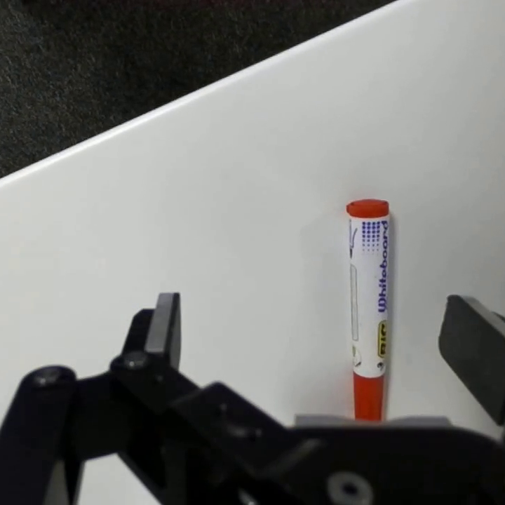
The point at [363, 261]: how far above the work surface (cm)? 2.0
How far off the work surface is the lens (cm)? 26.4
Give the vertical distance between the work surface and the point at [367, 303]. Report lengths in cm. 2.0
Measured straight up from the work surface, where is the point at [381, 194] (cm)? 0.0
